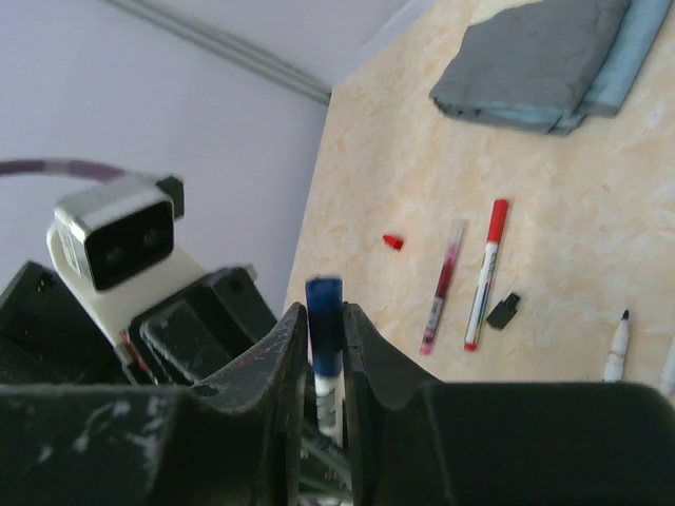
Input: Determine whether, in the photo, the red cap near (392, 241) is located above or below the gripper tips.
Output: In the photo, the red cap near (392, 241) is above the gripper tips.
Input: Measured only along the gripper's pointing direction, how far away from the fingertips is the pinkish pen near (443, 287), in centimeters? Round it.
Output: That'd be 16 cm.
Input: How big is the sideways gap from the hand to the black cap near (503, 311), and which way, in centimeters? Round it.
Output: My estimate is 14 cm right.
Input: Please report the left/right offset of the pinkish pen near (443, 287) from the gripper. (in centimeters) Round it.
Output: Roughly 11 cm right.
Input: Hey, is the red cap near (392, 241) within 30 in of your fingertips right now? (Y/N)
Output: Y
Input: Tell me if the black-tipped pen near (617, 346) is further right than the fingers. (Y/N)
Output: Y
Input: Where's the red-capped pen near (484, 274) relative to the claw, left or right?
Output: Right for the red-capped pen near (484, 274).
